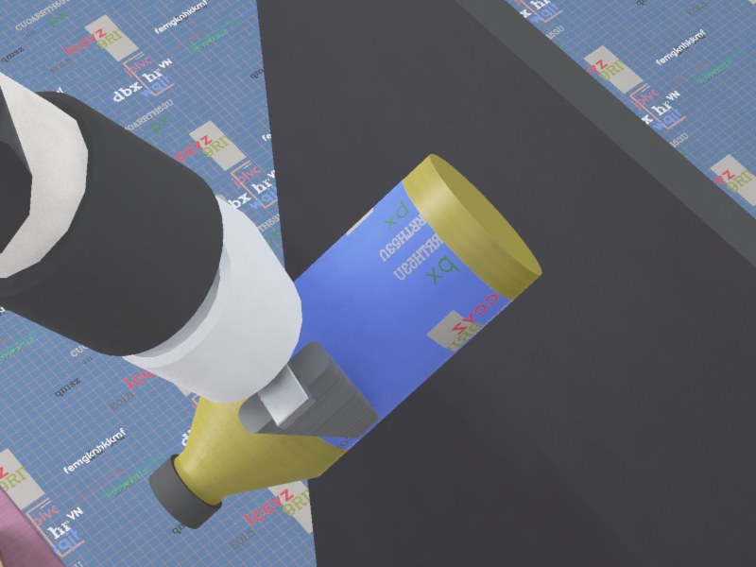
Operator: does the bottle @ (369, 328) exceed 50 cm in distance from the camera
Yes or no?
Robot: yes
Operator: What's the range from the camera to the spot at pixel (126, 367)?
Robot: 220.2 cm
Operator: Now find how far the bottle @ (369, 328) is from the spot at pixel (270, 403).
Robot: 6.5 cm
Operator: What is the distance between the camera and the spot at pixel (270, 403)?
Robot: 76.7 cm
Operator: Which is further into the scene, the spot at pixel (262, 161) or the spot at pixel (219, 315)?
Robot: the spot at pixel (262, 161)
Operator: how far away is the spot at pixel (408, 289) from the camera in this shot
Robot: 80.8 cm
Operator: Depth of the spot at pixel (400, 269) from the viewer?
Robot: 80.9 cm
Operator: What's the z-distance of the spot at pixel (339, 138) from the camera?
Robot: 131.5 cm
